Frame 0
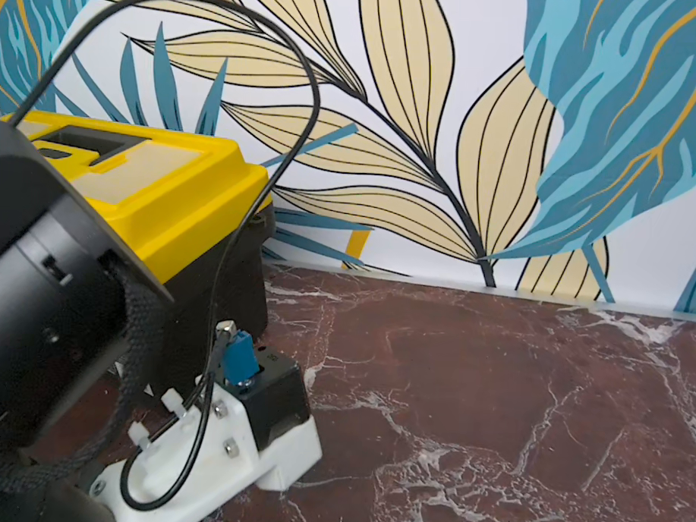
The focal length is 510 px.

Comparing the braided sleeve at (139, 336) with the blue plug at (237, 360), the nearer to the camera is the braided sleeve.
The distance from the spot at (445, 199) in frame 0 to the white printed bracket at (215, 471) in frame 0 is 41.8 centimetres.
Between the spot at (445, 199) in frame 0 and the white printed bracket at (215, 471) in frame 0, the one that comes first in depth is the white printed bracket at (215, 471) in frame 0.
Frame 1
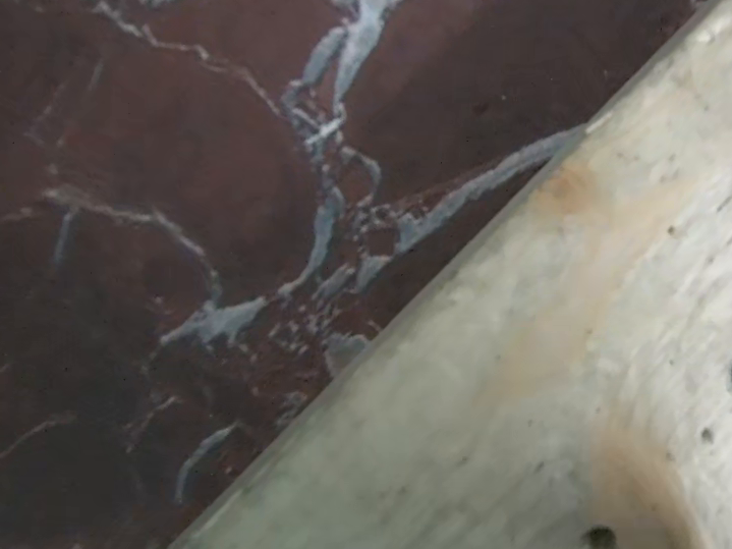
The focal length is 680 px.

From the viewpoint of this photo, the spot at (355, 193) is 13.7 centimetres away.
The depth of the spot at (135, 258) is 14.8 centimetres.
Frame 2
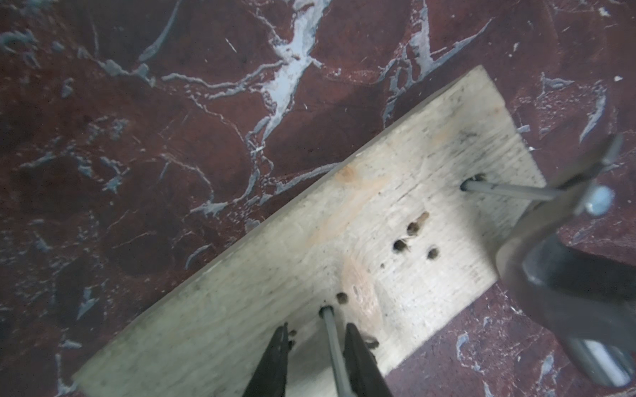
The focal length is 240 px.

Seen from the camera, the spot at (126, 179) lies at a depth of 12.5 centimetres.
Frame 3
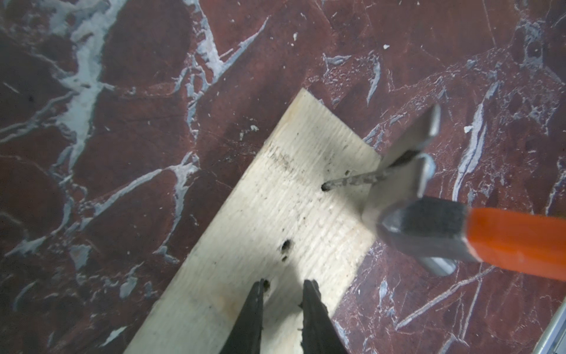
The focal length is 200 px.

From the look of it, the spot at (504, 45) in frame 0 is 47.5 centimetres from the camera.
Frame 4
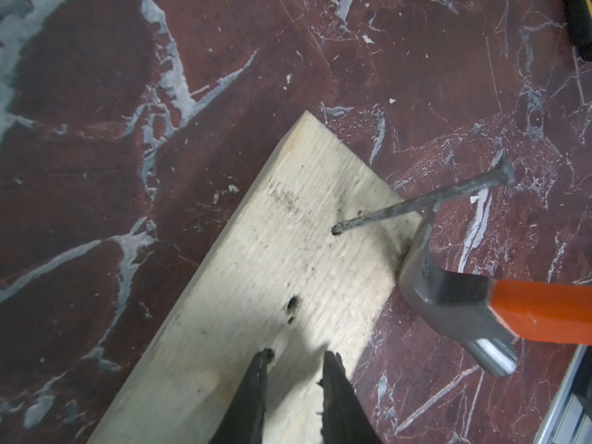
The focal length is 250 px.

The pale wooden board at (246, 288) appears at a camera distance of 9.7 centimetres.
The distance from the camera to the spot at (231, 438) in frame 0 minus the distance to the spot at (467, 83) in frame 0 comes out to -30.6 centimetres.
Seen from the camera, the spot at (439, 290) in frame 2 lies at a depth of 10.5 centimetres.
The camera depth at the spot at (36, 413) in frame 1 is 15.6 centimetres.
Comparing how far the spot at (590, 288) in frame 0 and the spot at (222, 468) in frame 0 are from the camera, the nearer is the spot at (222, 468) in frame 0.
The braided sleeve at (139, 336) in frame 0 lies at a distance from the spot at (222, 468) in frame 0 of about 7.7 centimetres.
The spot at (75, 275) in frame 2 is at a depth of 12.4 centimetres.
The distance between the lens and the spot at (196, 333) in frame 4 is 9.0 centimetres.
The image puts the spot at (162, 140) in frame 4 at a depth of 12.2 centimetres.
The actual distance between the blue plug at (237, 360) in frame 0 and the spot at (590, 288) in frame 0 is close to 45.7 centimetres.
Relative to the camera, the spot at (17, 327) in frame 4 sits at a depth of 10.2 centimetres.
